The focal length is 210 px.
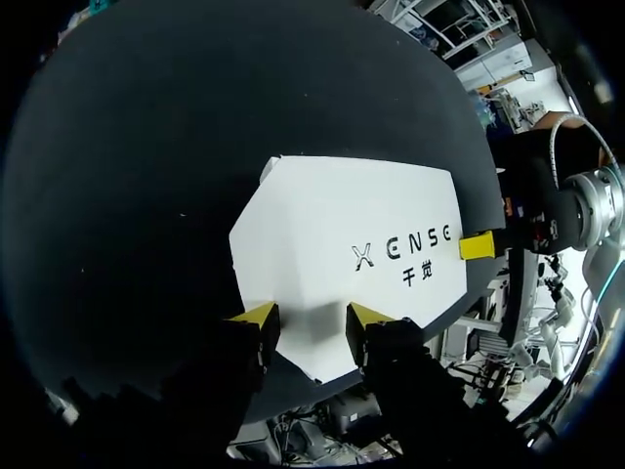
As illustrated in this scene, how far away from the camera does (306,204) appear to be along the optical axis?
105 millimetres

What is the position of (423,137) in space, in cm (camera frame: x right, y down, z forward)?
(15.3, -12.9, 23.9)

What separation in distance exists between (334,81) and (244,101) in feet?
0.347

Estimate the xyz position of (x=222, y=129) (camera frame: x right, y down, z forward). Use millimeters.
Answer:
(-71, -77, 134)

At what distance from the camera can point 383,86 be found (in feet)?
0.718

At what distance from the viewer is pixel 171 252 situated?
113 mm

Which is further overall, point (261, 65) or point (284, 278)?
point (261, 65)

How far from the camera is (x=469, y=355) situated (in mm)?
1111

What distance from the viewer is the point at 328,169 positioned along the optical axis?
11.6 cm

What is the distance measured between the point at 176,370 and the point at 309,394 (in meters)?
0.115

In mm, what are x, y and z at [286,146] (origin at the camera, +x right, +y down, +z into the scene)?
(-22, -67, 154)

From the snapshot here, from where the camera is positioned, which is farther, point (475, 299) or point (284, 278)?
point (475, 299)

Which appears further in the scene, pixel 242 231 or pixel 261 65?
pixel 261 65

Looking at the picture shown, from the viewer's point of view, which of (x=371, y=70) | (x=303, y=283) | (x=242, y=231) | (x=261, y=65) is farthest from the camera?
(x=371, y=70)

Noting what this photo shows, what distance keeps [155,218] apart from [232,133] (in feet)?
0.278

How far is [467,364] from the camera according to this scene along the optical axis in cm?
126.1

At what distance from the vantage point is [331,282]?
0.352 ft

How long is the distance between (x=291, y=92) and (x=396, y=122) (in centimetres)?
13.6

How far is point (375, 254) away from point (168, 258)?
0.136m

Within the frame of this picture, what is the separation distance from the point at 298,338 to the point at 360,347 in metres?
0.040

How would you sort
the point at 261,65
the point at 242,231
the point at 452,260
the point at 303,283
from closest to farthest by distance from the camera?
the point at 303,283, the point at 242,231, the point at 261,65, the point at 452,260

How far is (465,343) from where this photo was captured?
112.4 cm

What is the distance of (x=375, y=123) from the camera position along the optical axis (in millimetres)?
199
